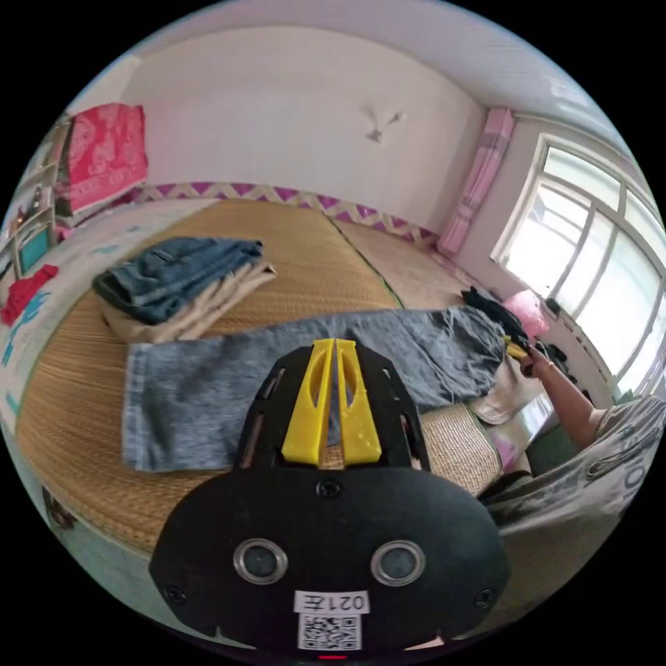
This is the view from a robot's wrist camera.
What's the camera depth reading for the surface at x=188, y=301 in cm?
Around 31.7cm

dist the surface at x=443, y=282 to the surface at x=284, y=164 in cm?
Around 177.6cm

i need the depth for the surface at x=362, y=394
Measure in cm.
Around 8.4cm

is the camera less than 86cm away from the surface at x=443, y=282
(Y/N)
N

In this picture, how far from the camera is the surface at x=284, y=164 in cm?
Around 139.7cm

